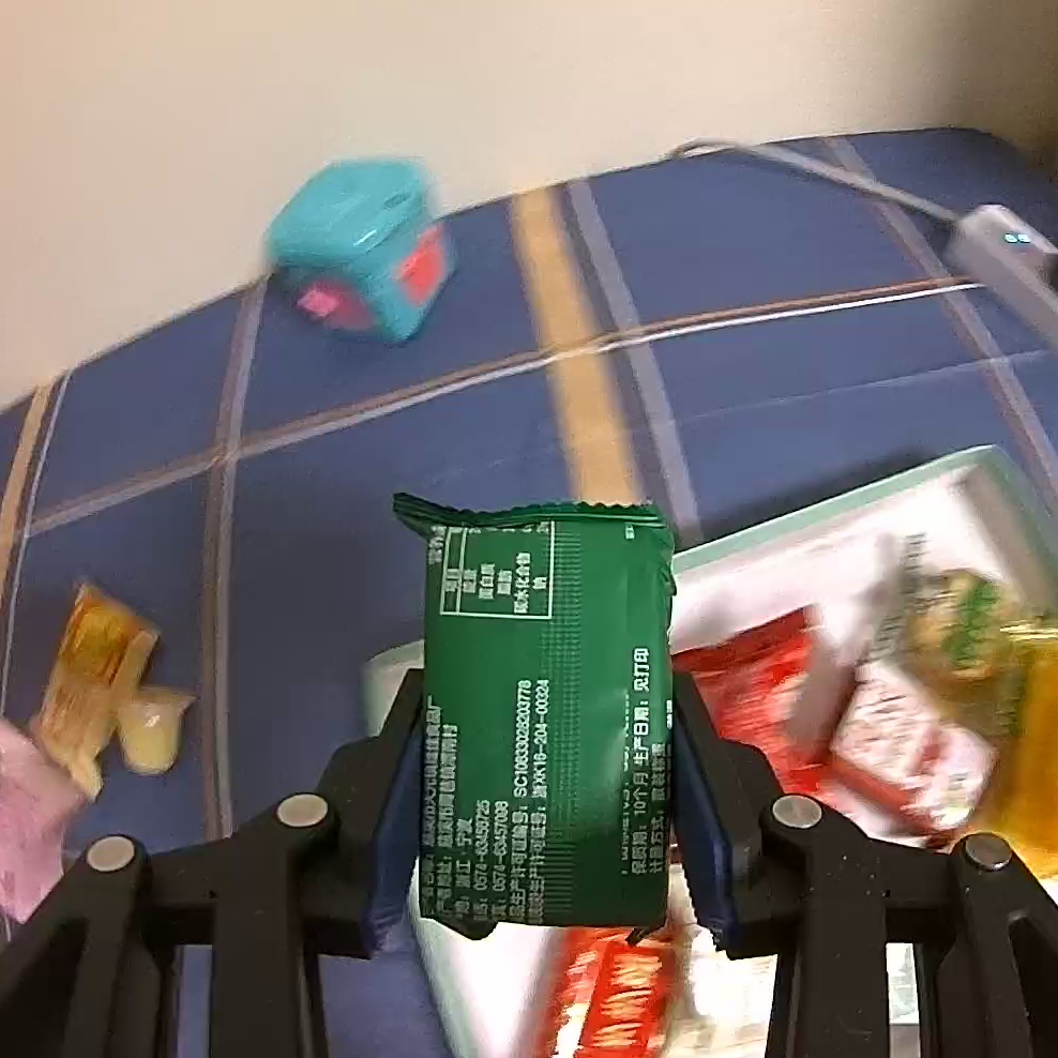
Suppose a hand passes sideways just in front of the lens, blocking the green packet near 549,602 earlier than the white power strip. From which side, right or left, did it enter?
left
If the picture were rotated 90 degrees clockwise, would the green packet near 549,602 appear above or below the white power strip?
above
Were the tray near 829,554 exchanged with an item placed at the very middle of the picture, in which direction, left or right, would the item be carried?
right
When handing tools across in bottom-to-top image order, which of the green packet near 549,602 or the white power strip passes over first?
the green packet
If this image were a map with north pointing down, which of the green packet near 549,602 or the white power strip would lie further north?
the green packet
